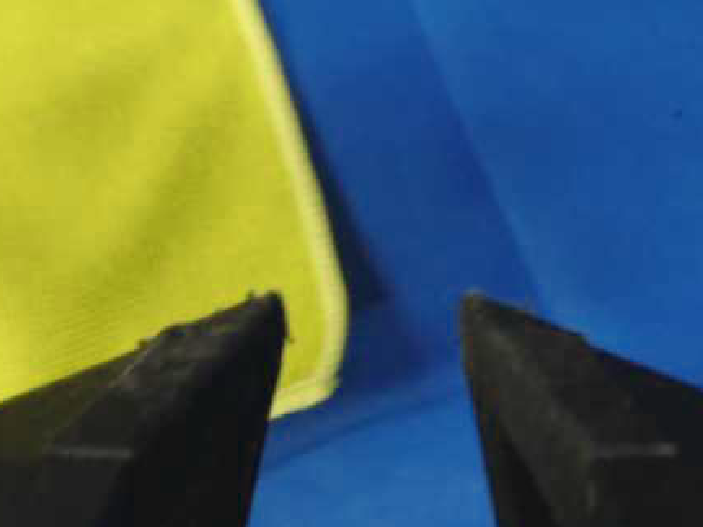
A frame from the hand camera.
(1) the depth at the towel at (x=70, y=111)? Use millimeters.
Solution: 259
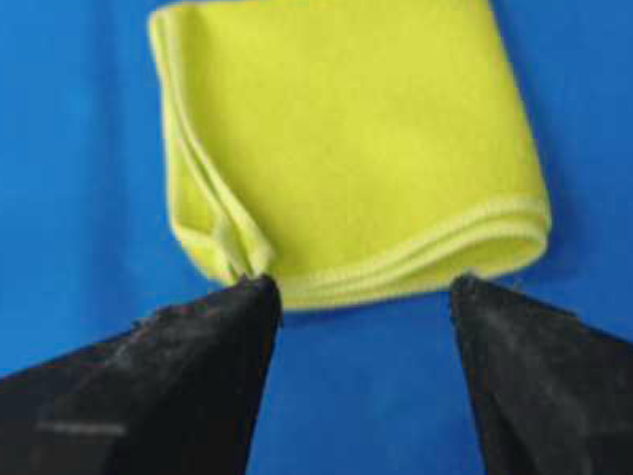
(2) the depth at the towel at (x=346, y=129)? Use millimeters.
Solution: 399
